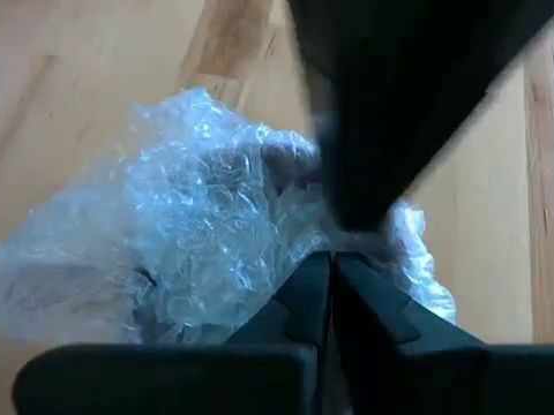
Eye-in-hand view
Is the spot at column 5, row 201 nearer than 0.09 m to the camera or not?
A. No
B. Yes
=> A. No
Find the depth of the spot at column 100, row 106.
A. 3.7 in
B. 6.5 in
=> B. 6.5 in
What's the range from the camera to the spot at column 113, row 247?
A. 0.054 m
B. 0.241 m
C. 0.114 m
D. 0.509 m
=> C. 0.114 m
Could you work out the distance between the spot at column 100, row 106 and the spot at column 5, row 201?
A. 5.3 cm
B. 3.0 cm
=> A. 5.3 cm
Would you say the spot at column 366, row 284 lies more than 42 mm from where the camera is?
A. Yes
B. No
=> A. Yes
